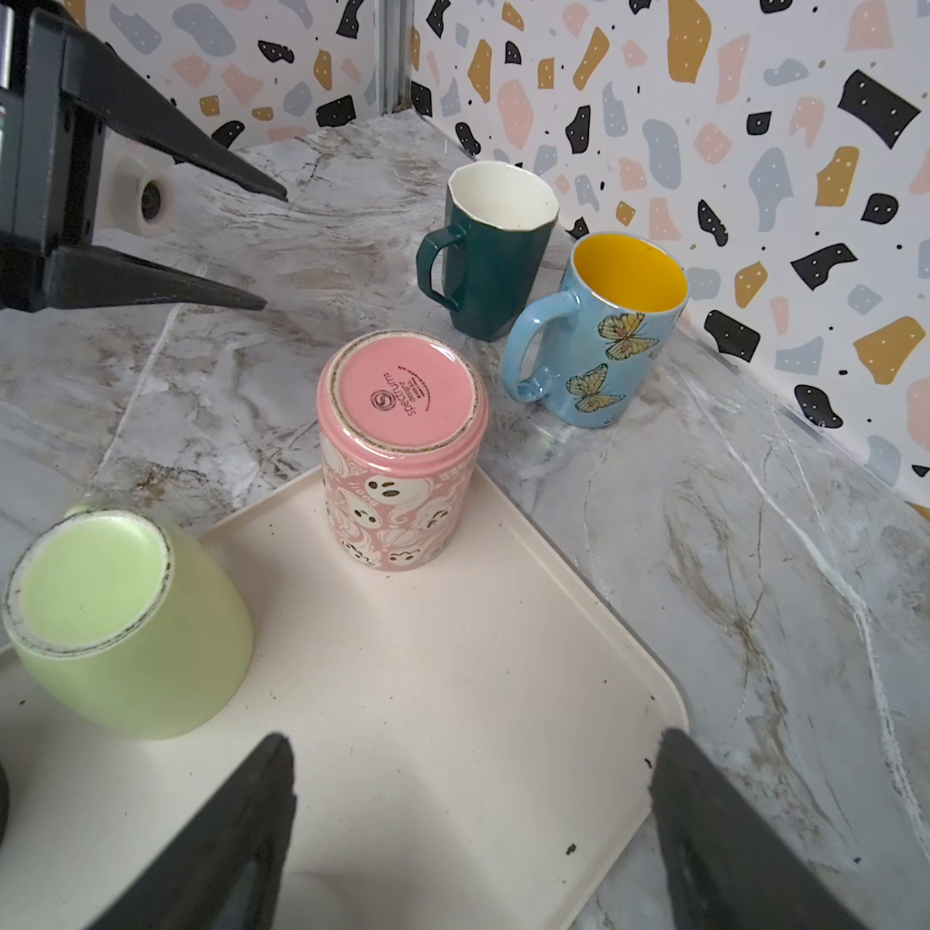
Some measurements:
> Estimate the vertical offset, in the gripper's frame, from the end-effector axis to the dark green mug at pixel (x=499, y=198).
Up by 7.4 cm
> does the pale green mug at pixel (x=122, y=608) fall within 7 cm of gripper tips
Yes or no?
No
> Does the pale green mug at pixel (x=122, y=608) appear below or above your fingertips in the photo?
Above
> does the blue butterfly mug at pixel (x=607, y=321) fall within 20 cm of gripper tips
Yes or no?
No
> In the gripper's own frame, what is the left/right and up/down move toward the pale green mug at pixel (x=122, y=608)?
Left by 13.3 cm, down by 5.0 cm
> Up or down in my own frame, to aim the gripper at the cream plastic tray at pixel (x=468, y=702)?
Down
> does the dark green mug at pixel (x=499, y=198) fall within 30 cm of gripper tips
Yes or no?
No
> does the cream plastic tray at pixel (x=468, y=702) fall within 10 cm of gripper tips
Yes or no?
No
